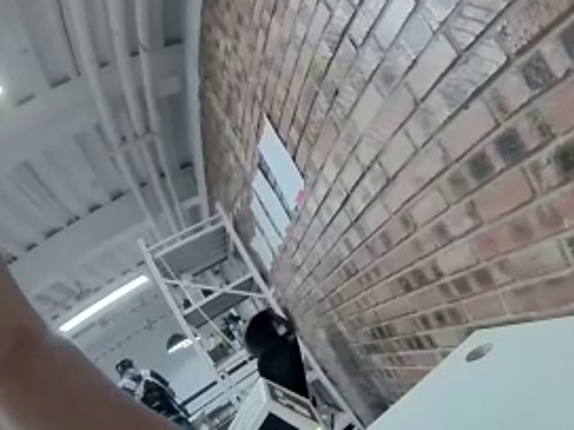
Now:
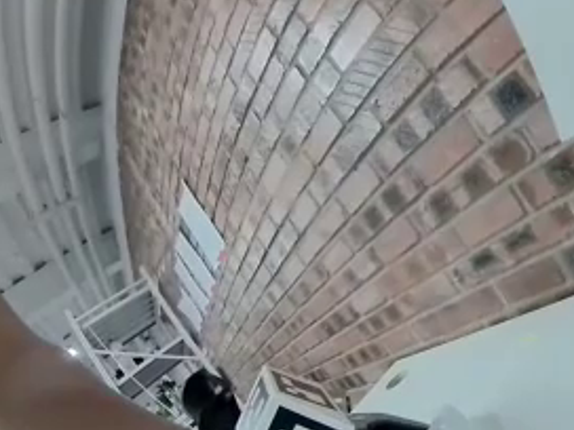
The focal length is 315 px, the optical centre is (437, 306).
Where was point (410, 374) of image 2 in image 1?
[493, 348]
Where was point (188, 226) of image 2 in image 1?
[267, 164]
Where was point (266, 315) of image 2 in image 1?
[340, 262]
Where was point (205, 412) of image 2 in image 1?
[267, 351]
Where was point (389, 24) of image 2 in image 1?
out of view
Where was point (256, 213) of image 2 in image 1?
[341, 153]
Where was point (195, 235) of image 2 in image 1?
[274, 173]
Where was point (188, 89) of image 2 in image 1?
[276, 17]
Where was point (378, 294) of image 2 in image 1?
[470, 254]
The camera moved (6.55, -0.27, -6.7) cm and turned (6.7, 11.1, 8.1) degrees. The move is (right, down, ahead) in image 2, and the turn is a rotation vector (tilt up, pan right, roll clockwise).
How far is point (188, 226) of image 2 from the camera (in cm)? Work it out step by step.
In image 1: (267, 164)
Lens distortion: too large to triangulate
Depth ≈ 104.7 cm
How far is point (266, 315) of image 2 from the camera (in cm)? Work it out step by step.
In image 1: (340, 262)
Lens distortion: too large to triangulate
Depth ≈ 104.6 cm
